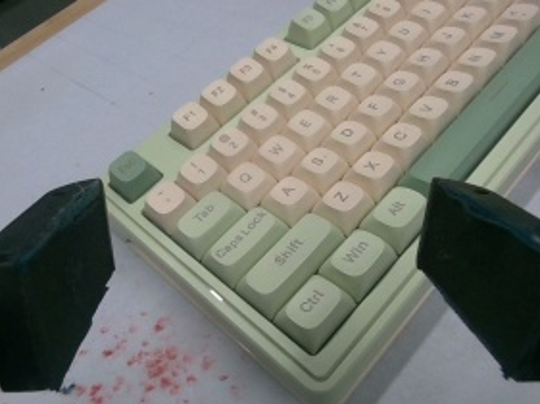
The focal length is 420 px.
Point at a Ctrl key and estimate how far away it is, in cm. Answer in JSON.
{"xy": [319, 308], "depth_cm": 13.4}
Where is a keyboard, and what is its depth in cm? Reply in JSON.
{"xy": [404, 91], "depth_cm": 18.0}
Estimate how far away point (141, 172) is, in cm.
18.1
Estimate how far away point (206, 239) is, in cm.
16.0
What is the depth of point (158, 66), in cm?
30.4
